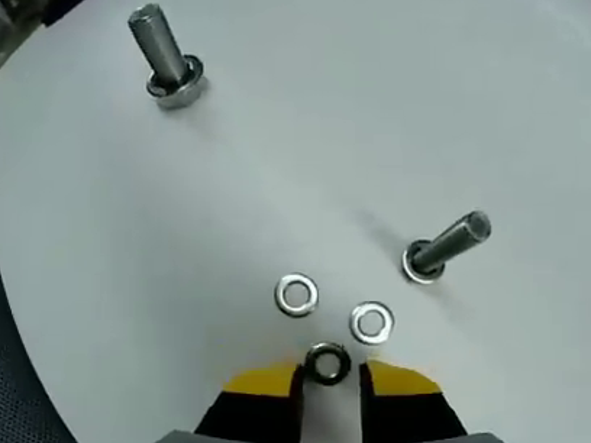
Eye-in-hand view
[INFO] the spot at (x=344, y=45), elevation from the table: 0.0 centimetres
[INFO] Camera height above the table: 13.6 centimetres
